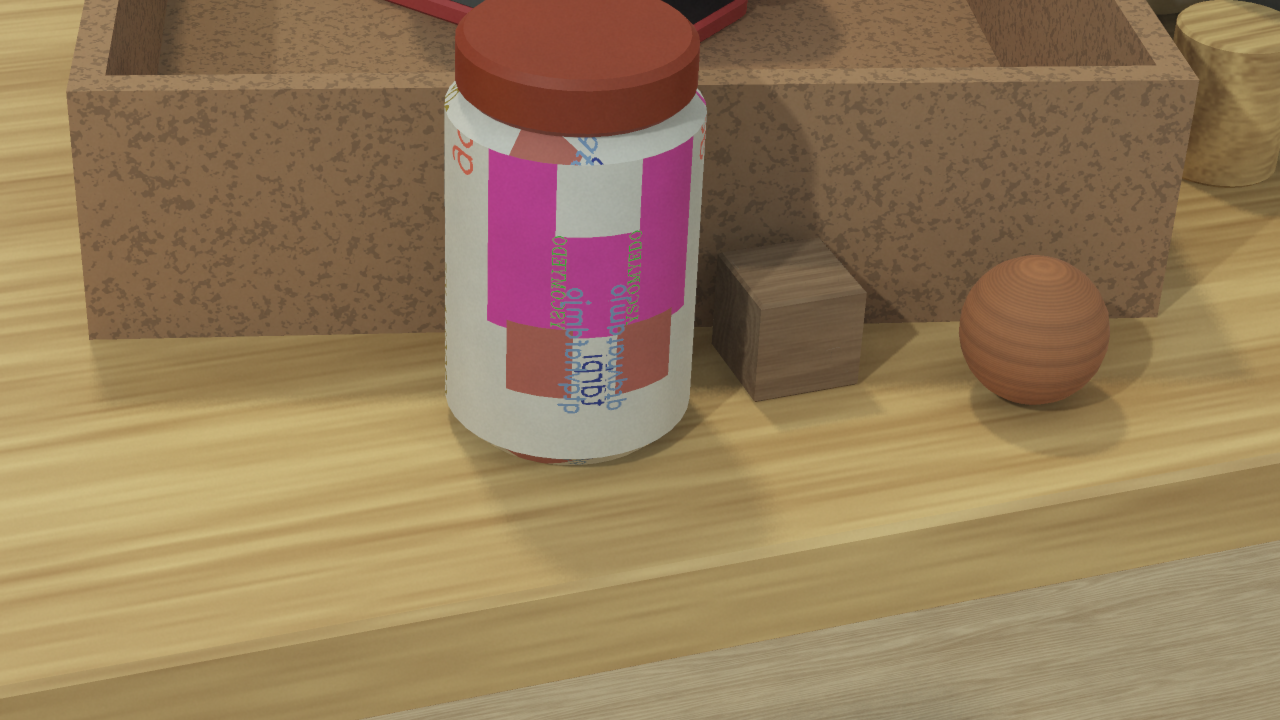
- Euclidean distance the block near <788, 319> to the ball near <1034, 330> (meters): 0.06
- range to the point at <1037, 673> (meters): 1.98
- farther from viewpoint the point at <1041, 28> vs the jar near <572, 225>: point at <1041, 28>
- shallower of the ball near <1034, 330> and the cylinder near <1232, 91>: ball
